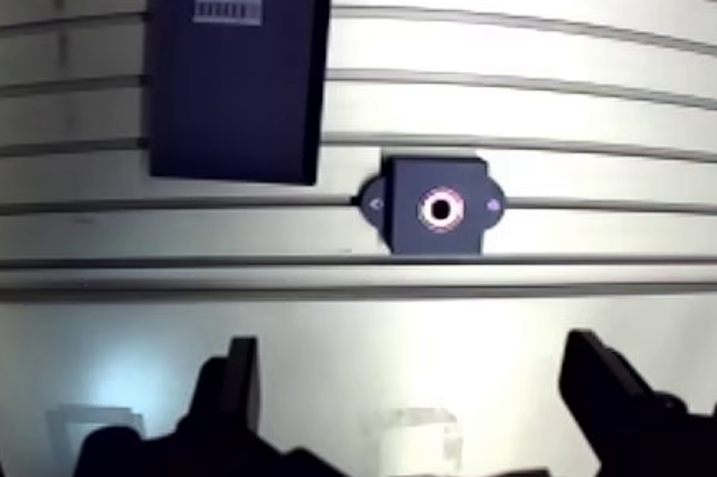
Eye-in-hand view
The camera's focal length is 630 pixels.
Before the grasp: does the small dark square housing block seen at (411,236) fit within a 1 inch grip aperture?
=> No.
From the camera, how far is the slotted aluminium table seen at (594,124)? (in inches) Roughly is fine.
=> Maybe 19 inches.
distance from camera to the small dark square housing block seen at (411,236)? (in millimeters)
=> It's roughly 485 millimeters from the lens.
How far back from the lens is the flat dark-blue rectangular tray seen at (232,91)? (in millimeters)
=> Close to 459 millimeters.
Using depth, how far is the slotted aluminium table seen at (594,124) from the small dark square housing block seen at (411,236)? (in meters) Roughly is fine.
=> About 0.19 meters apart.
